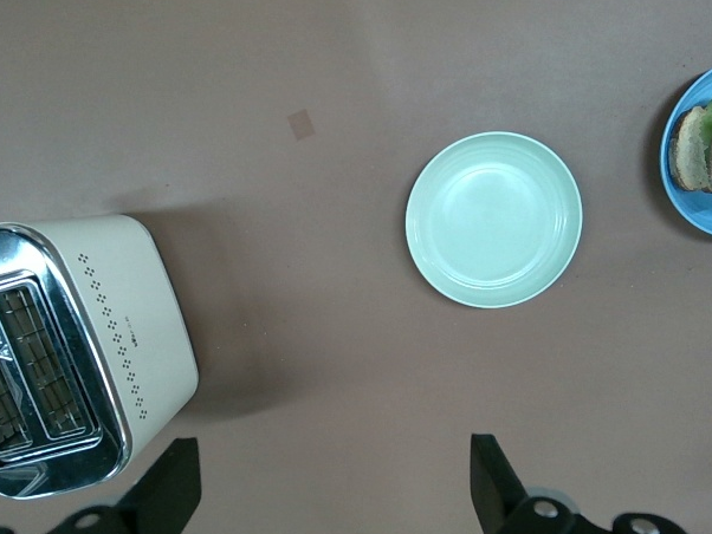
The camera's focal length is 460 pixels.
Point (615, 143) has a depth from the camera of 0.512 m.
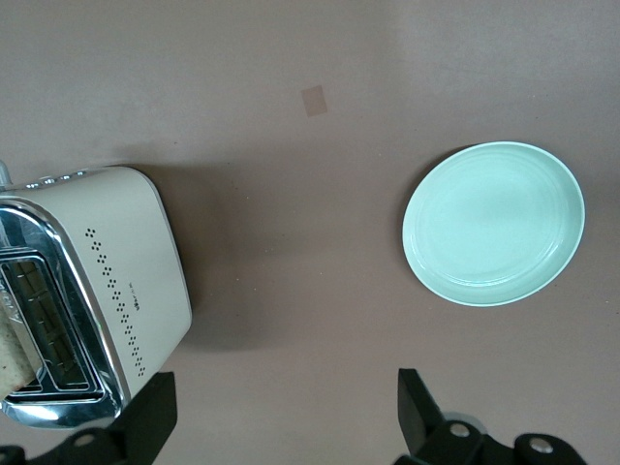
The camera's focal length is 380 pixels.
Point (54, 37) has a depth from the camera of 0.427 m.
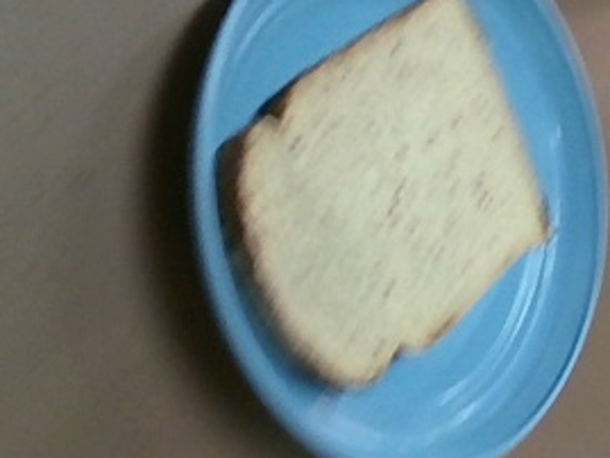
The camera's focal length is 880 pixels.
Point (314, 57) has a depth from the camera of 0.301 m.
